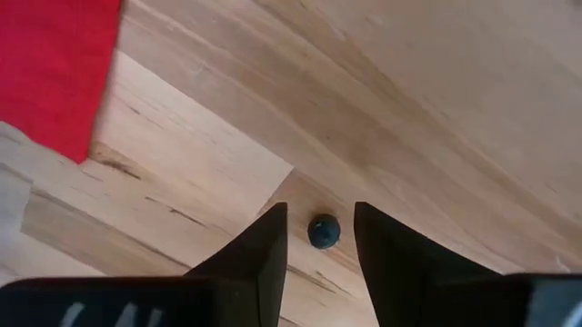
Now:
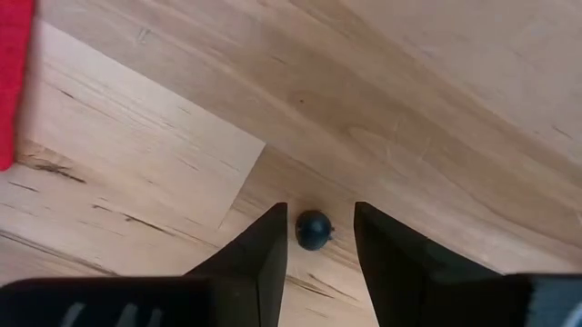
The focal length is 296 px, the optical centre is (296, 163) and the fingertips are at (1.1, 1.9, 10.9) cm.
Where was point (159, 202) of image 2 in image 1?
[199, 200]
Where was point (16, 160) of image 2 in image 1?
[88, 155]
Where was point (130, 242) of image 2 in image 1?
[172, 228]
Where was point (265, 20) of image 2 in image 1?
[306, 68]
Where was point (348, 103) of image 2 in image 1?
[368, 144]
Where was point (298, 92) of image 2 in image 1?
[326, 130]
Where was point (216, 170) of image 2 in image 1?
[249, 182]
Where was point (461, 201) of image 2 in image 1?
[456, 234]
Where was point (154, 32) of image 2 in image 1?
[209, 68]
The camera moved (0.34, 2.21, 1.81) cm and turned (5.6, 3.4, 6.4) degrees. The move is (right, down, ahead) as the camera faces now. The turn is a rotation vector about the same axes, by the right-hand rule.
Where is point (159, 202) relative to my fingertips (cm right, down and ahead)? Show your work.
Match in image 1: (199, 200)
Lens distortion: small
With the camera's turn undone = (199, 200) rotated by (-5.6, -3.4, -6.4) degrees = (184, 243)
Parallax in y = 243 − 202 = 41 px
Pixels from centre = 243 − 163 = 80 px
Depth = (focal length × move down − pixels from centre × move ahead) ÷ parallax = (296 × 2.21 − 80 × 1.81) ÷ 41 = (654.16 − 144.8) ÷ 41 = 509.36 ÷ 41 = 12.4 cm
Right of the camera = (x − centre x) × depth ÷ focal length = (159 − 296) × 12.4 ÷ 296 = -5.7 cm
Down from the camera = (y − centre y) × depth ÷ focal length = (202 − 163) × 12.4 ÷ 296 = 1.6 cm
From the fingertips = (right, down, depth) − fingertips = (-5.7, 1.6, 12.4) − (1.1, 1.9, 10.9) = (-6.8, -0.3, 1.5) cm
Would closing now pinch that exact spot? no
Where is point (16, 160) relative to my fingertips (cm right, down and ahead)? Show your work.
Match in image 1: (88, 155)
Lens distortion: small
With the camera's turn undone = (88, 155) rotated by (-5.6, -3.4, -6.4) degrees = (61, 210)
Parallax in y = 210 − 160 = 50 px
Pixels from centre = 210 − 163 = 47 px
Depth = (focal length × move down − pixels from centre × move ahead) ÷ parallax = (296 × 2.21 − 47 × 1.81) ÷ 50 = (654.16 − 85.07) ÷ 50 = 569.09 ÷ 50 = 11.4 cm
Right of the camera = (x − centre x) × depth ÷ focal length = (16 − 296) × 11.4 ÷ 296 = -10.8 cm
Down from the camera = (y − centre y) × depth ÷ focal length = (160 − 163) × 11.4 ÷ 296 = -0.1 cm
From the fingertips = (right, down, depth) − fingertips = (-10.8, -0.1, 11.4) − (1.1, 1.9, 10.9) = (-11.9, -2.0, 0.5) cm
Would closing now pinch that exact spot? no
